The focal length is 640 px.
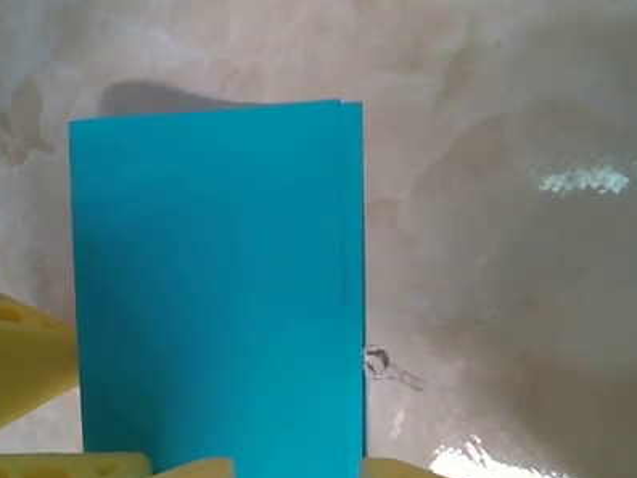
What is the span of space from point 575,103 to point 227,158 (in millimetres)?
68

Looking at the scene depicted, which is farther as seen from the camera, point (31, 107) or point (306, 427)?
point (31, 107)

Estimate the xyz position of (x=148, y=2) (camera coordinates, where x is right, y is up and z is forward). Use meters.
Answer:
(-0.042, 0.058, 0.154)

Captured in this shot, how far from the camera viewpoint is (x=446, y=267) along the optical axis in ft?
0.347

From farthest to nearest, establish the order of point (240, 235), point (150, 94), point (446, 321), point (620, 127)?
point (150, 94) > point (240, 235) > point (446, 321) > point (620, 127)

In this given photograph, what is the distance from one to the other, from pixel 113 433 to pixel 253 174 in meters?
0.074

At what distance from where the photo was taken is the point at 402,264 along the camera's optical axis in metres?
0.112

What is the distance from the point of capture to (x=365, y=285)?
0.118 m

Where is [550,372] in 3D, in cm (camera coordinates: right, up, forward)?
(3.5, -2.0, 9.5)

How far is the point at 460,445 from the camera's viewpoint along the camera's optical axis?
108mm

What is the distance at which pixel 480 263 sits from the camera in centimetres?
10.1

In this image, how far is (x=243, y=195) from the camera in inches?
5.08

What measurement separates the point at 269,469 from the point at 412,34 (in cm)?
9.0

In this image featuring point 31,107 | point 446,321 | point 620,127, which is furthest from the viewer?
point 31,107

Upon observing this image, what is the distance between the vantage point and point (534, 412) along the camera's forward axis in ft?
0.322

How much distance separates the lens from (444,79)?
0.334ft

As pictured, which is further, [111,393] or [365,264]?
[111,393]

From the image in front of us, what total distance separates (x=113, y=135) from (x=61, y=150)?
2.41 inches

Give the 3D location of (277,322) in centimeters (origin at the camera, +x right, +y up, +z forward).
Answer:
(-0.8, -1.7, 12.8)

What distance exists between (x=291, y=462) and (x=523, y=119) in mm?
80

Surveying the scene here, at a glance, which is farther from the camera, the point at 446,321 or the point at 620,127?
the point at 446,321

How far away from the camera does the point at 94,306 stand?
15.0cm

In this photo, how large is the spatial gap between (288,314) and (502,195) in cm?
5.0
